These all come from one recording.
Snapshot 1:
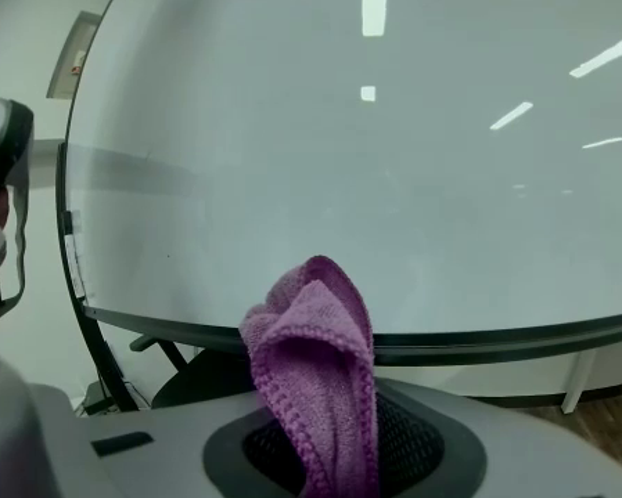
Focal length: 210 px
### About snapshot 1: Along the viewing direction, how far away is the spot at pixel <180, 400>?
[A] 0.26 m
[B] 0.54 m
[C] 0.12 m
[B]

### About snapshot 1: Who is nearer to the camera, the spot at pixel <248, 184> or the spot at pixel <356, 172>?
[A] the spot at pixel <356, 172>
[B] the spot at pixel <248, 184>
[A]

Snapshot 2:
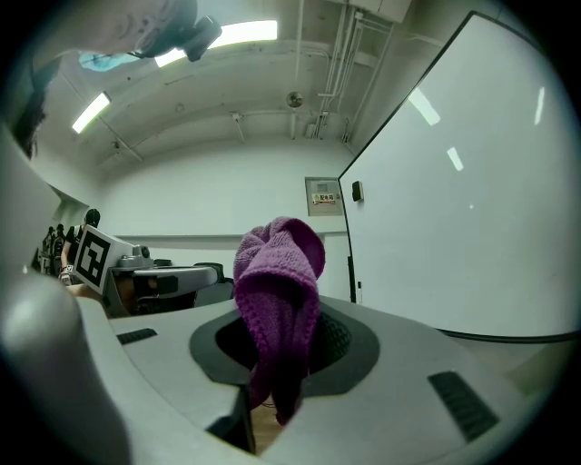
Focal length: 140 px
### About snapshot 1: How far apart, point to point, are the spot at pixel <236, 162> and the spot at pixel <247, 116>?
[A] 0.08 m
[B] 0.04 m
[A]

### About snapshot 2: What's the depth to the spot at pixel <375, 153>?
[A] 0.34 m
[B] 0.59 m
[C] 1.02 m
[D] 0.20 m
[B]

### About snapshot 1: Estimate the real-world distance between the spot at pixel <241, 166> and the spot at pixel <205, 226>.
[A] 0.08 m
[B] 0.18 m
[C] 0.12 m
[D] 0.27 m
[C]

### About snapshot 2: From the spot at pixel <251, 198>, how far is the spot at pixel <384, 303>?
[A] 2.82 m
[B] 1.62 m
[B]

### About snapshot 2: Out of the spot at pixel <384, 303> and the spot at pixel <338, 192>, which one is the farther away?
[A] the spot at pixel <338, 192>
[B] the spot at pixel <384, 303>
[A]

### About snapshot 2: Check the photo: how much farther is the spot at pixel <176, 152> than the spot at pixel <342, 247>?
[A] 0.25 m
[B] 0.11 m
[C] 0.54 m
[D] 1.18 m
[A]

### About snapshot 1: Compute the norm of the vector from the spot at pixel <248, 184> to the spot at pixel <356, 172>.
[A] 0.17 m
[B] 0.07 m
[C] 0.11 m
[A]

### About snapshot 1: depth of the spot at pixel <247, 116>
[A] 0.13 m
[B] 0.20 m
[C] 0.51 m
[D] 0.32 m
[D]

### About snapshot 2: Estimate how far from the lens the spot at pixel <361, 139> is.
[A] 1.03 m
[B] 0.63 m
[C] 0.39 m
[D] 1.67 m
[D]

